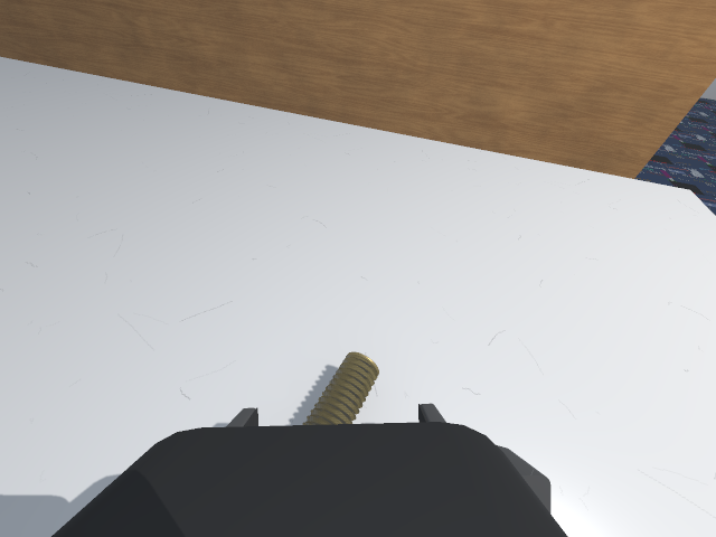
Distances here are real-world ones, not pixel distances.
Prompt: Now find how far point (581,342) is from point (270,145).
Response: 13.8 in

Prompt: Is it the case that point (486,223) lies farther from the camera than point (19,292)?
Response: Yes

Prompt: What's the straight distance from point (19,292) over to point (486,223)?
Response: 13.7 in

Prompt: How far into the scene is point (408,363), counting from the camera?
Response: 7.1 in

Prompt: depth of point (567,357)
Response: 7.6 in

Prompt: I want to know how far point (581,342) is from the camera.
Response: 7.9 in

